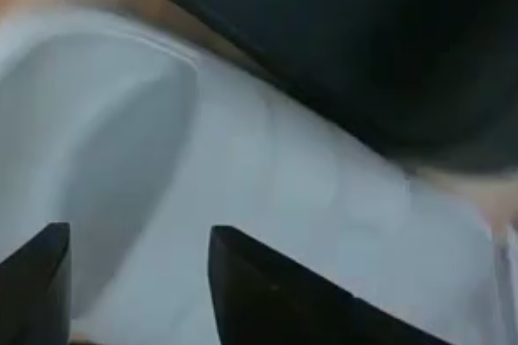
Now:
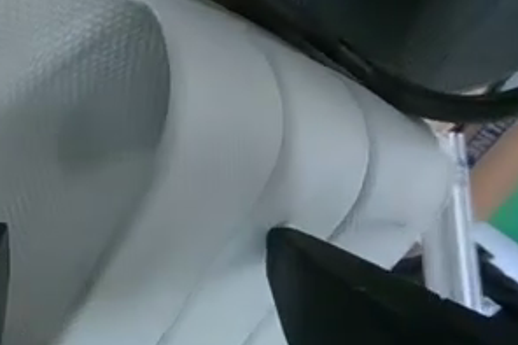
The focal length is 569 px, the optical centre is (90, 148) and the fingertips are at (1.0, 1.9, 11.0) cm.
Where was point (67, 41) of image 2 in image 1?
[138, 81]
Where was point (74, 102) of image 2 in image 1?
[142, 119]
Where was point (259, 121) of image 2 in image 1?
[250, 144]
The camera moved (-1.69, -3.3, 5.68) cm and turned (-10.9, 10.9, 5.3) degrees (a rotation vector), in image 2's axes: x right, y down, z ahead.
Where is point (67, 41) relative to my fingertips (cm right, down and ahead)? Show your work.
Same point in image 1: (138, 81)
Lens distortion: small
With the camera's turn undone = (138, 81) rotated by (10.9, -10.9, -5.3) degrees = (17, -33)
Shift in y = -33 − 41 = -74 px
Pixels from centre = -33 − 148 = -181 px
Depth = (focal length × move down − pixels from centre × move ahead) ÷ shift = (569 × (-3.3) − (-181) × 5.68) ÷ (-74) = (-1877.7 − (-1028.08)) ÷ (-74) = -849.62 ÷ (-74) = 11.5 cm
Right of the camera = (x − centre x) × depth ÷ focal length = (67 − 90) × 11.5 ÷ 569 = -0.5 cm
Down from the camera = (y − centre y) × depth ÷ focal length = (41 − 148) × 11.5 ÷ 569 = -2.2 cm
Offset = (right, down, depth) − fingertips = (-0.5, -2.2, 11.5) − (1.0, 1.9, 11.0) = (-1.5, -4.1, 0.5) cm
Between the fingers? no
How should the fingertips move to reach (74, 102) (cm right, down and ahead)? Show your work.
Same point in image 1: (142, 119)
Lens distortion: small
With the camera's turn undone = (142, 119) rotated by (10.9, -10.9, -5.3) degrees = (25, 8)
Shift in y = 8 − 102 = -94 px
Pixels from centre = 8 − 148 = -140 px
Depth = (focal length × move down − pixels from centre × move ahead) ÷ shift = (569 × (-3.3) − (-140) × 5.68) ÷ (-94) = (-1877.7 − (-795.2)) ÷ (-94) = -1082.5 ÷ (-94) = 11.5 cm
Right of the camera = (x − centre x) × depth ÷ focal length = (74 − 90) × 11.5 ÷ 569 = -0.3 cm
Down from the camera = (y − centre y) × depth ÷ focal length = (102 − 148) × 11.5 ÷ 569 = -0.9 cm
Offset = (right, down, depth) − fingertips = (-0.3, -0.9, 11.5) − (1.0, 1.9, 11.0) = (-1.3, -2.8, 0.5) cm
Between the fingers? no
